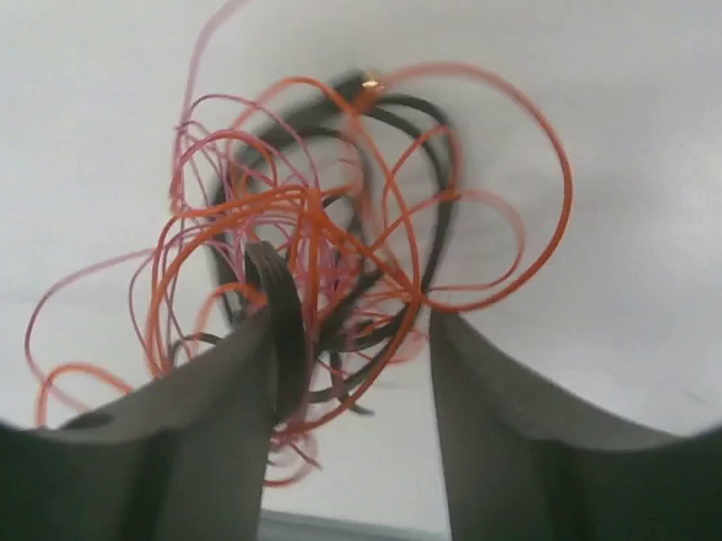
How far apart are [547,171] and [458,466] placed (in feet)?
0.604

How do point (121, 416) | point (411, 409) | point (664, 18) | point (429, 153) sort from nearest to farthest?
point (121, 416) → point (664, 18) → point (429, 153) → point (411, 409)

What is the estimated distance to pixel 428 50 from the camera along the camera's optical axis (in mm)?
275

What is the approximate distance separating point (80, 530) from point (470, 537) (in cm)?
6.9

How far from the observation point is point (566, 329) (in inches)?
10.58

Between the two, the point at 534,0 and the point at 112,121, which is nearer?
the point at 534,0

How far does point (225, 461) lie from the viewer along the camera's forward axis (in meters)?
0.092

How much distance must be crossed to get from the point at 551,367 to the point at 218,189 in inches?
8.36

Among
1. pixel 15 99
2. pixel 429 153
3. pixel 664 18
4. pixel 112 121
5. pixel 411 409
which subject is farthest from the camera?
pixel 15 99

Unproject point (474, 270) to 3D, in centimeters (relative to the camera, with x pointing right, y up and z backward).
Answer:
(5.7, 0.0, -28.2)

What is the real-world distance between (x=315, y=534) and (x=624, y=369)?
0.697 feet

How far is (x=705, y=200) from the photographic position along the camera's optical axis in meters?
0.237

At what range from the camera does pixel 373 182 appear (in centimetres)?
29.7

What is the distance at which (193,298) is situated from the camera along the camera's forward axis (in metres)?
0.361

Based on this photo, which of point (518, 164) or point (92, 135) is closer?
point (518, 164)

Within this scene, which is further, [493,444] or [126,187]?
[126,187]

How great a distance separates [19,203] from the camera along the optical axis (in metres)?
0.418

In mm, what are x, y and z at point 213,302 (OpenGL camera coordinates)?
(-93, -20, -357)

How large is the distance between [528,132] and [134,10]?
256 millimetres

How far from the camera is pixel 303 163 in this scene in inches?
12.31

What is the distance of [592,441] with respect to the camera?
0.203 feet

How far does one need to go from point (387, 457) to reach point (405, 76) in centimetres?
20.6

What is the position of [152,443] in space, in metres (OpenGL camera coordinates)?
(-0.022, -0.019, -0.061)
